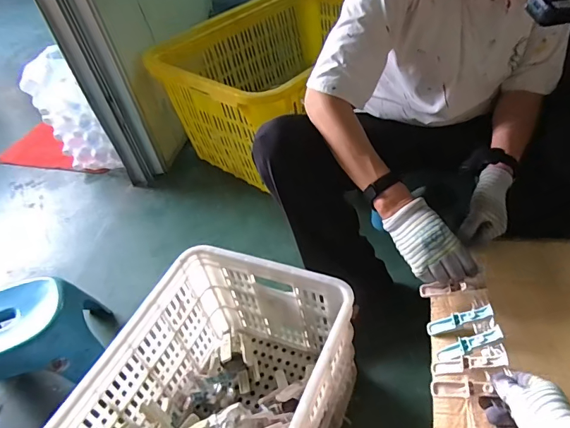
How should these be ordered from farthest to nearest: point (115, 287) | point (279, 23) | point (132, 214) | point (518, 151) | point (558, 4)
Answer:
point (279, 23) > point (132, 214) > point (115, 287) > point (518, 151) > point (558, 4)

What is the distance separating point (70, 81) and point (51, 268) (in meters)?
0.619

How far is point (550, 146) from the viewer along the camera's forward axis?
109.3 cm

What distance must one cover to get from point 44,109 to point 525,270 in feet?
4.846

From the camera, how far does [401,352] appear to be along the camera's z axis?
3.020 ft

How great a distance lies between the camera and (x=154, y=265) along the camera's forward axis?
124.7cm

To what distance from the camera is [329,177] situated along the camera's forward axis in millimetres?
883

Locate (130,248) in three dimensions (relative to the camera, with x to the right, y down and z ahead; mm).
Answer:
(-436, 100, 1244)

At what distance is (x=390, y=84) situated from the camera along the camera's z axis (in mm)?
902

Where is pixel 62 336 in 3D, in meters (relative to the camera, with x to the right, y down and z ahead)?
(-0.468, 0.259, 0.937)

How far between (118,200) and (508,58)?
4.007 feet

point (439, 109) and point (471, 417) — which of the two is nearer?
point (471, 417)

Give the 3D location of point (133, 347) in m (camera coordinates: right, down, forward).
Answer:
(-0.260, 0.230, 0.756)

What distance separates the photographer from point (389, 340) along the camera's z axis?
0.930 m

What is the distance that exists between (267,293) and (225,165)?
28.52 inches

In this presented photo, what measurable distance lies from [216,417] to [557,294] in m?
0.610

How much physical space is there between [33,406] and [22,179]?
92.8 cm

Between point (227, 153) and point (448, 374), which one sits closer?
point (448, 374)

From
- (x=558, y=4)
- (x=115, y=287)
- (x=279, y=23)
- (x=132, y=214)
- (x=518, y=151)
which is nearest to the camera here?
(x=558, y=4)

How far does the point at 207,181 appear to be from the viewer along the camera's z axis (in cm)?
154.5

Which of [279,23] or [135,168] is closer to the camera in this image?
[135,168]

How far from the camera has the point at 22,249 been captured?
1.330m

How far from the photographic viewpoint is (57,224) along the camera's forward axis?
4.586ft
